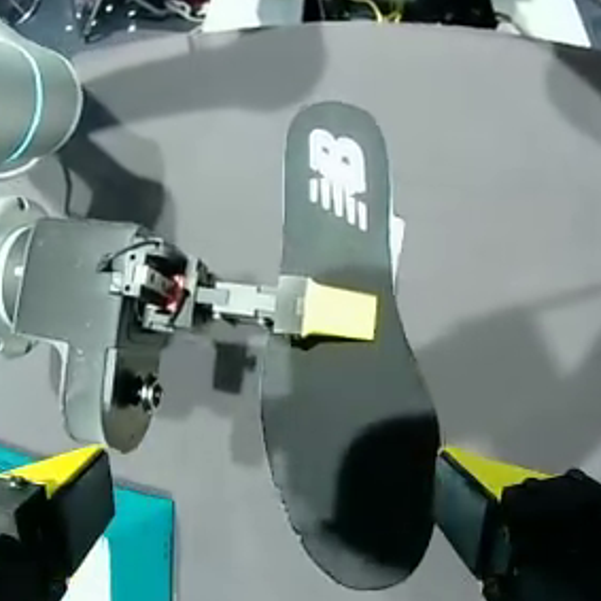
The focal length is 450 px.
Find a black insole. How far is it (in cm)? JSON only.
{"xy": [347, 413], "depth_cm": 21.3}
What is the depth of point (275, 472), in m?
0.206
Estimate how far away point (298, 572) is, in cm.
40.9
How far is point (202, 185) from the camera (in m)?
0.509
